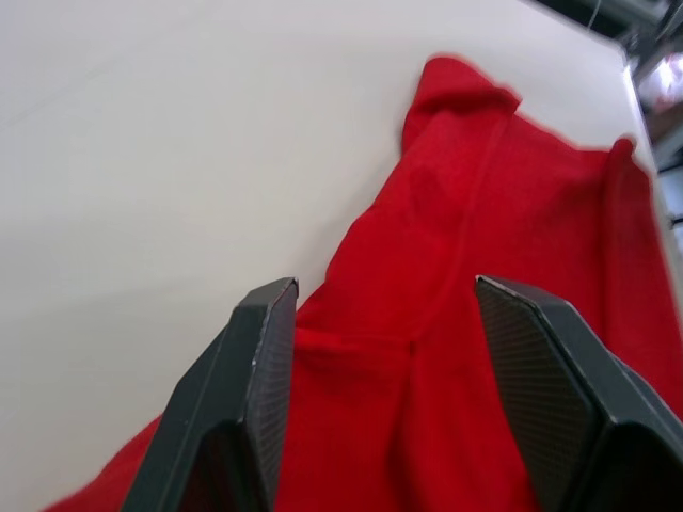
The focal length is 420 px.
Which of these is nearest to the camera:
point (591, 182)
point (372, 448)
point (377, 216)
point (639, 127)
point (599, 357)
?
point (599, 357)

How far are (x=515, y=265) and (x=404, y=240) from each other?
0.217 ft

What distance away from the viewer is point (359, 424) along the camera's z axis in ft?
0.45

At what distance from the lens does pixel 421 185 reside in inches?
9.21

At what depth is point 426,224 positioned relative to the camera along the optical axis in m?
0.22

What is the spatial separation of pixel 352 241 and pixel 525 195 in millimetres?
135

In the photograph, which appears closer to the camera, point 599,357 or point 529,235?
point 599,357

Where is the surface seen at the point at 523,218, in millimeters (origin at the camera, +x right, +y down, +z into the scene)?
(107, -22, 247)

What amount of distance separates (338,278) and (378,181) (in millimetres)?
86

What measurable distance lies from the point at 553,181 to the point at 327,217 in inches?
6.67

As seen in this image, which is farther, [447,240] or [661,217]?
[661,217]

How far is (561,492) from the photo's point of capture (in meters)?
0.06

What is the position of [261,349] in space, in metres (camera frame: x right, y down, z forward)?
(-0.013, 0.015, 0.067)

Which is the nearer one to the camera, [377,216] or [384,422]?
[384,422]

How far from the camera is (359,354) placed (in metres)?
0.15

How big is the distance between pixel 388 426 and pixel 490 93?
272mm

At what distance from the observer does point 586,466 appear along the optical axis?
5.9 cm

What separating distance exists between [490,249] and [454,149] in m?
0.08

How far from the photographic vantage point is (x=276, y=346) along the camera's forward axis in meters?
0.08

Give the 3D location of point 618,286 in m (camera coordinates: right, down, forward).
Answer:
(0.157, 0.018, 0.235)

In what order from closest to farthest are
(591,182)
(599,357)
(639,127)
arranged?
(599,357)
(591,182)
(639,127)

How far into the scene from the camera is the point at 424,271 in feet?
0.64

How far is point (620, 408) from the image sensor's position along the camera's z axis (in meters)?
0.06
